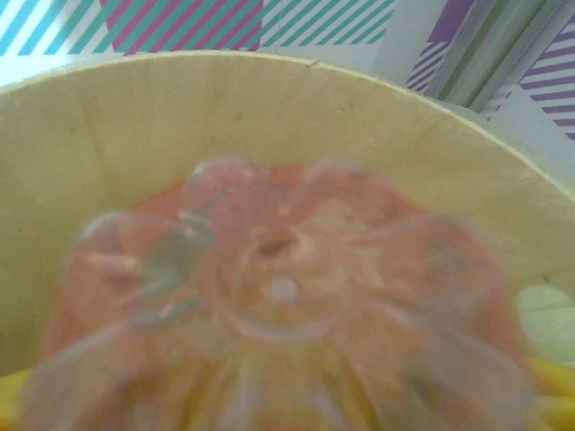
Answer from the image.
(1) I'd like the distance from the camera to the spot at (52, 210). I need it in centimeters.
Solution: 15.1cm
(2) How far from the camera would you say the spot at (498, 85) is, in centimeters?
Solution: 26.7cm
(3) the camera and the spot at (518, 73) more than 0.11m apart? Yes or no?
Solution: yes
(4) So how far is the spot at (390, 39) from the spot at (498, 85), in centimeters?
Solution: 9.5cm
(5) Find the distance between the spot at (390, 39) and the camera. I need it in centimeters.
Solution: 24.6cm
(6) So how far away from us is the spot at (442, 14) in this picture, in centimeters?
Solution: 24.1cm
